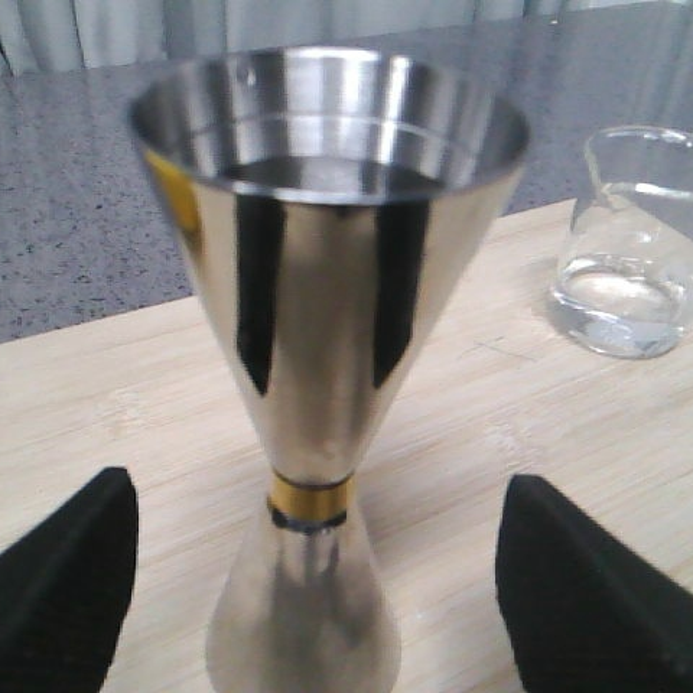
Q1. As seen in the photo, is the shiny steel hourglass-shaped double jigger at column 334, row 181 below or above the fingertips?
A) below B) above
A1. B)

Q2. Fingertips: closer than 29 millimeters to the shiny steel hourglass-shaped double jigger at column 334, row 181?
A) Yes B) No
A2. B)

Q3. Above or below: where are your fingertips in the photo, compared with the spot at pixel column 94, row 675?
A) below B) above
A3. B)

